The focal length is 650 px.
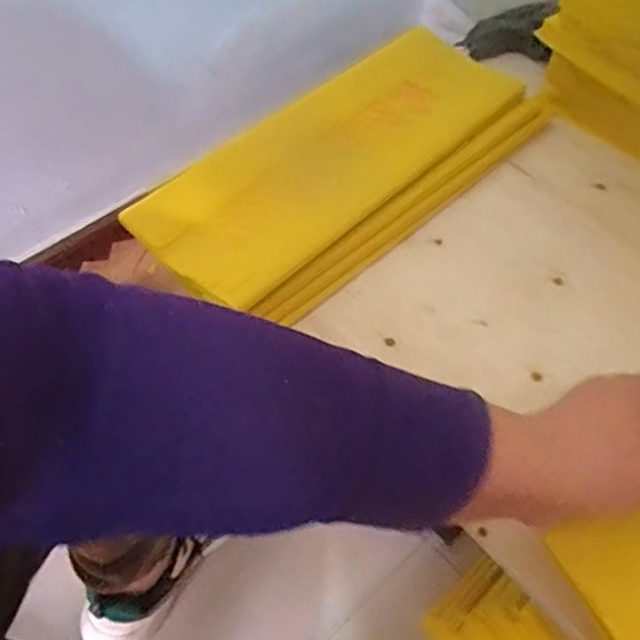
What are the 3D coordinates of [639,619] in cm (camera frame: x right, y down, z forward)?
(15.5, 14.6, 31.4)

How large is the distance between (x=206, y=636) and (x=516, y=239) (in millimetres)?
549

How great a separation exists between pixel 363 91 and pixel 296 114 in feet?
0.211

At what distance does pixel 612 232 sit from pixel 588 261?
4.7cm

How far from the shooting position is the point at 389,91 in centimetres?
57.4

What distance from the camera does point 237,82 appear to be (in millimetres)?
1000

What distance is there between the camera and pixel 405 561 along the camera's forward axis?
2.564ft

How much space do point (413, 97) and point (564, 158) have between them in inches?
5.88

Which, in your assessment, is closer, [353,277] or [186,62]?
[353,277]

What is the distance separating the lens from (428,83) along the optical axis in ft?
1.933

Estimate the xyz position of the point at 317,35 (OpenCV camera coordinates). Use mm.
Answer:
(-4, -446, 1015)

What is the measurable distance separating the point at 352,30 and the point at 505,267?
0.696 m

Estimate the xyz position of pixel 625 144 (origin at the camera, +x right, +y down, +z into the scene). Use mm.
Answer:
(292, -168, 616)

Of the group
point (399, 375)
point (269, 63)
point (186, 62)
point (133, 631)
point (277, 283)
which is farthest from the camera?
point (269, 63)

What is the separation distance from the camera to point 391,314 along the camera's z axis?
1.577ft

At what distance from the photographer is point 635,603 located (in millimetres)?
316

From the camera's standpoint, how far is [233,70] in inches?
38.37

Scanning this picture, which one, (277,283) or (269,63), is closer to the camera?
(277,283)

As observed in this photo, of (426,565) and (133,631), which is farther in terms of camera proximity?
(426,565)

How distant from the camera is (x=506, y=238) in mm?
532

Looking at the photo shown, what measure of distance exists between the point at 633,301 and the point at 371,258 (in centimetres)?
20.5

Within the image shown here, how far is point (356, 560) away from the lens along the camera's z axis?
766 mm

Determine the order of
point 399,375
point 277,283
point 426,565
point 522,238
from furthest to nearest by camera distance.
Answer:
point 426,565 → point 522,238 → point 277,283 → point 399,375
